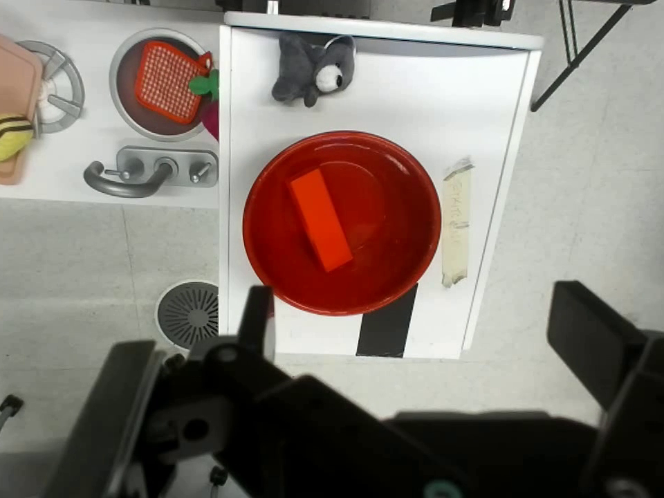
Question: Can you tell me whether point [597, 117] or the black strip located at [389, 328] is closer to the camera? Return JSON.
Answer: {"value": "black strip located at [389, 328]"}

Question: Can you tell me whether point [595, 184] or the tape located at [456, 225] is closer to the camera? Return JSON.
Answer: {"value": "tape located at [456, 225]"}

Question: Can you tell me whether point [417, 228] or point [635, 321] is closer to the camera? Return JSON.
Answer: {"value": "point [417, 228]"}

Question: Distance from the tape located at [456, 225] to the black strip located at [389, 328]? Report lengths in meters. Return JSON.
Answer: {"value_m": 0.12}

Question: Estimate the true distance between point [194, 316] and point [187, 304]. Report lengths in meters. Return JSON.
Answer: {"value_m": 0.04}

